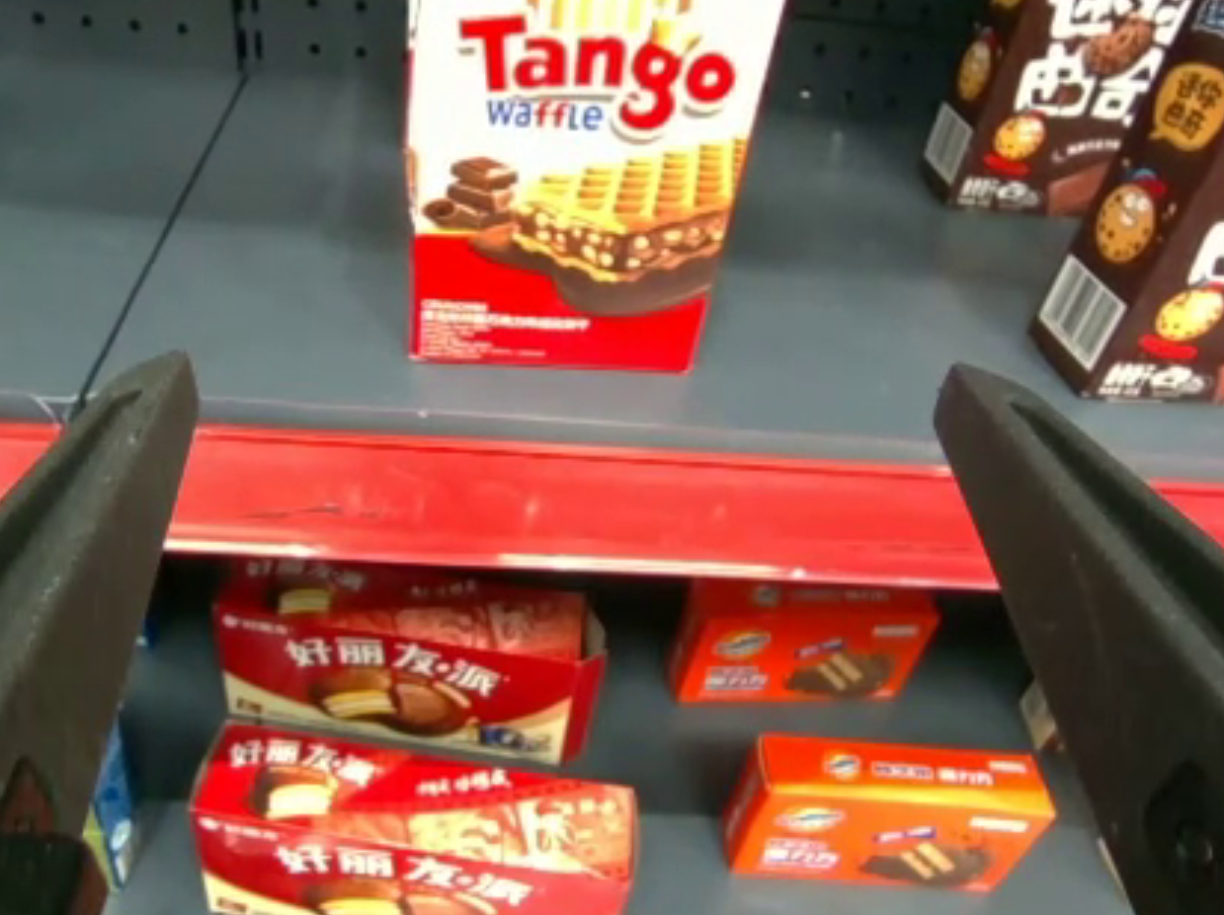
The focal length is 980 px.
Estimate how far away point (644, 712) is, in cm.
67.6
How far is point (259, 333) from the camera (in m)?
0.33
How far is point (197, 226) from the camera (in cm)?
38.0
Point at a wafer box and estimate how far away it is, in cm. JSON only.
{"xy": [597, 137], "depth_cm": 27.6}
